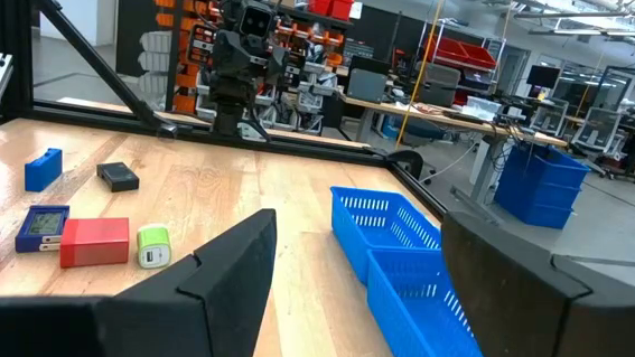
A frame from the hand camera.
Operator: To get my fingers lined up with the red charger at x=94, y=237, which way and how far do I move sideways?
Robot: Lining my fingers up with the red charger at x=94, y=237 takes a sideways move of 22.4 centimeters left.
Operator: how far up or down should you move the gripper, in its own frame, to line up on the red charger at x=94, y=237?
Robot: In the gripper frame, the vertical correction needed to align with the red charger at x=94, y=237 is 12.9 centimeters down.
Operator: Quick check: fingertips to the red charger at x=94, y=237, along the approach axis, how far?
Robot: The along-axis distance from the fingertips to the red charger at x=94, y=237 works out to 19.4 centimeters.
